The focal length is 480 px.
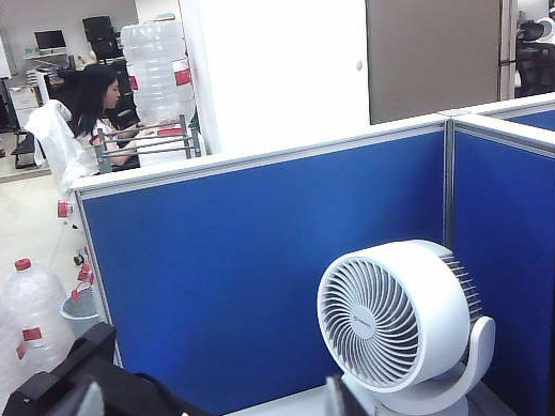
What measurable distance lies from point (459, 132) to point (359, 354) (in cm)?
38.3

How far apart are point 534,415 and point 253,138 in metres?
1.386

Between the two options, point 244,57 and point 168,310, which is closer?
point 168,310

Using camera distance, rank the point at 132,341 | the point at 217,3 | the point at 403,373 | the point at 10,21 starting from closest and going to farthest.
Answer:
the point at 403,373
the point at 132,341
the point at 217,3
the point at 10,21

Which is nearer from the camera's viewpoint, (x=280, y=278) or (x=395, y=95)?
(x=280, y=278)

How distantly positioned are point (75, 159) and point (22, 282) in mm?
808

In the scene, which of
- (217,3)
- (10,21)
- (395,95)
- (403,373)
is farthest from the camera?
(10,21)

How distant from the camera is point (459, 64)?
6.013 ft

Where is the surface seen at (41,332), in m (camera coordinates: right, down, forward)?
(-0.898, 0.471, 1.839)

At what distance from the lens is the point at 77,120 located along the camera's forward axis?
8.534 feet

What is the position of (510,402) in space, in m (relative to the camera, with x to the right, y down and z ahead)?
(0.375, 0.313, 0.810)

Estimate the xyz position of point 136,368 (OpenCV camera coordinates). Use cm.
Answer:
(-22.5, 25.6, 77.9)

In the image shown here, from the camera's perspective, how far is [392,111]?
2.008 metres

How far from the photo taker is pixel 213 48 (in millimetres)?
1781

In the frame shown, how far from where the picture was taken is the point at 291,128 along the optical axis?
1.952 meters

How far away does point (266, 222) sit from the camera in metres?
0.773

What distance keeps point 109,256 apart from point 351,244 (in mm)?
390

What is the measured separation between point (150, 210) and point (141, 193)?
2.9 cm

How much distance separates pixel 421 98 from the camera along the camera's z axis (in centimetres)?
193.4

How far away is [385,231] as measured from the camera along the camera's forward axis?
2.766 ft

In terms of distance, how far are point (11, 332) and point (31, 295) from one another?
14.4 centimetres

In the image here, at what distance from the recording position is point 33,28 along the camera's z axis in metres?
4.944

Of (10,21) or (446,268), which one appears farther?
(10,21)
